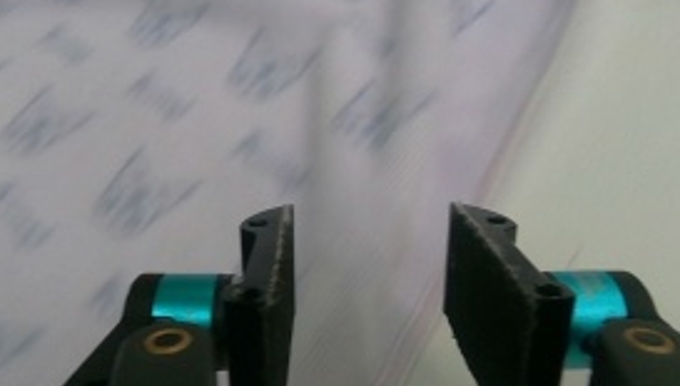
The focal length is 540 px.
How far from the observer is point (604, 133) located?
0.521 ft

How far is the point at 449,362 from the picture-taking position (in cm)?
12.7

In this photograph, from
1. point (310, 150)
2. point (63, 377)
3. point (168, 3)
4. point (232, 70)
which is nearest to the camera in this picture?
point (63, 377)

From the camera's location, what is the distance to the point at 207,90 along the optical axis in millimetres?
187

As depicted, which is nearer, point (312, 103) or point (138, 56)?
point (312, 103)

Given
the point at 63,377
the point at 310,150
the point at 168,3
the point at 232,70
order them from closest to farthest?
the point at 63,377, the point at 310,150, the point at 232,70, the point at 168,3

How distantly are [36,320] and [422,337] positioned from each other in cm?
10.6

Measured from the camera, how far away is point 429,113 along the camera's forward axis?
0.559ft

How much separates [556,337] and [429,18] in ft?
0.481

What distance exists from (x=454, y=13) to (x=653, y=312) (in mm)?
142

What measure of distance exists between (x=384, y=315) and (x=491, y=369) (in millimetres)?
56

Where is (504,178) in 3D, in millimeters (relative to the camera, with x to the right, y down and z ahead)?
(46, -4, 154)

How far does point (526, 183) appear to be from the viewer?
6.00 inches

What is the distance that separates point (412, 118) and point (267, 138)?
45mm

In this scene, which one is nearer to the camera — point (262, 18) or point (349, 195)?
point (349, 195)

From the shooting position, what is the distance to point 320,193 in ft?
0.519

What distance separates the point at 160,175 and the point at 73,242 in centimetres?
3.3

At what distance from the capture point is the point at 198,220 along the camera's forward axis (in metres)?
0.158

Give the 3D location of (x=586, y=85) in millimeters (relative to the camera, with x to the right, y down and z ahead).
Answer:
(74, -32, 169)

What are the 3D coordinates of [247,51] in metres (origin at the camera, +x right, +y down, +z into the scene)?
(-0.033, -0.050, 0.196)

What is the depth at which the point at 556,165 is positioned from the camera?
15.5 centimetres

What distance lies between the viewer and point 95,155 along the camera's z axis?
17.7 cm

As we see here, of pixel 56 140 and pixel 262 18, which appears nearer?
pixel 56 140
